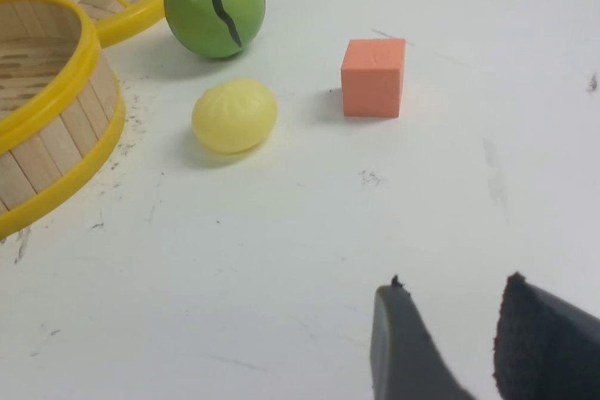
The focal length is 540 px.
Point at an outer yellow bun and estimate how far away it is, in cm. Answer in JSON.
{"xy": [235, 108], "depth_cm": 31.0}
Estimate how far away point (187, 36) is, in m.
0.383
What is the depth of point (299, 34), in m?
0.416
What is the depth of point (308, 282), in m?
0.255
